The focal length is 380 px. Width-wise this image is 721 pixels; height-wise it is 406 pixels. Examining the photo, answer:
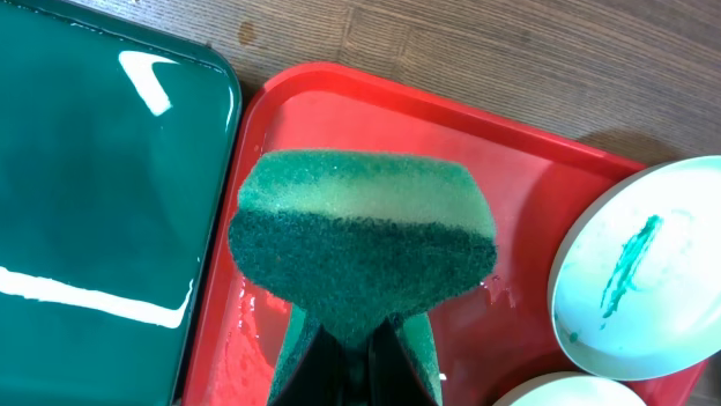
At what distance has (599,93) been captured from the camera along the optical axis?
0.259 meters

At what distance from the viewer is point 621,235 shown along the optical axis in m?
0.272

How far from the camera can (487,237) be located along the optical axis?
0.075 meters

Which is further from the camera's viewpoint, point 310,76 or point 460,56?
point 460,56

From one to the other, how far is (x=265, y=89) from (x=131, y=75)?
7.7 cm

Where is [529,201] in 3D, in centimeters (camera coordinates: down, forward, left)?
(-0.1, 26.8, -12.1)

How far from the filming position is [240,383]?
270mm

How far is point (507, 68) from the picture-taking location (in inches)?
9.68

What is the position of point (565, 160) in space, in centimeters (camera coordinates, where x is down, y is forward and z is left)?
(-3.0, 26.0, -14.2)

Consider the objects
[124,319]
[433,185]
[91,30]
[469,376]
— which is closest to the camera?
[433,185]

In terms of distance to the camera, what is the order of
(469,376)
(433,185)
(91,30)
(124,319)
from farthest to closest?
(469,376) → (124,319) → (91,30) → (433,185)

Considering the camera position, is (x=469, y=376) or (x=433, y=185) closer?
(x=433, y=185)

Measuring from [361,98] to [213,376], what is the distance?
218 mm

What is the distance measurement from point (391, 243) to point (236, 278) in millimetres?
201

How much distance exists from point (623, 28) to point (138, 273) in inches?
14.10

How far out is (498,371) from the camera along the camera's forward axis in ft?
0.987

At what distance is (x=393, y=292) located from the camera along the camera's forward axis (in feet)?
0.252

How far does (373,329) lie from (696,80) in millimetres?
325

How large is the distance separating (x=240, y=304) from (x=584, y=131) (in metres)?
0.268

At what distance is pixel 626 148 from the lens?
0.272 m

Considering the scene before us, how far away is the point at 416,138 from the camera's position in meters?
0.244

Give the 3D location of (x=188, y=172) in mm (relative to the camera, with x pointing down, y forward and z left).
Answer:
(-18, 227, 105)

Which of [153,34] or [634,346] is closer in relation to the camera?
[153,34]
